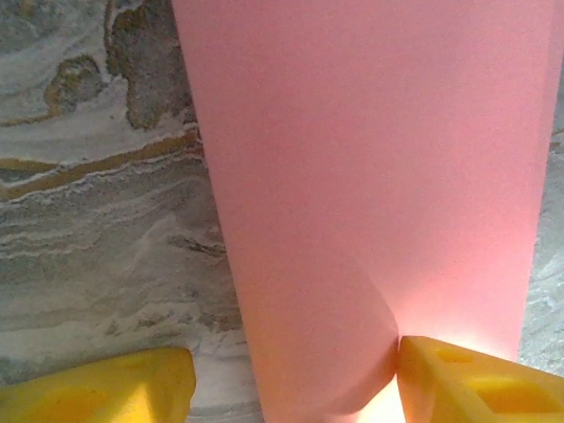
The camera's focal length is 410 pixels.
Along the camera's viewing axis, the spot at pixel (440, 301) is 10.7 cm out.
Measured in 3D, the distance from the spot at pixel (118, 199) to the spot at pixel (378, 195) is 5.2 cm.
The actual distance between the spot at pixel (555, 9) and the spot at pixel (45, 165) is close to 11.1 cm.
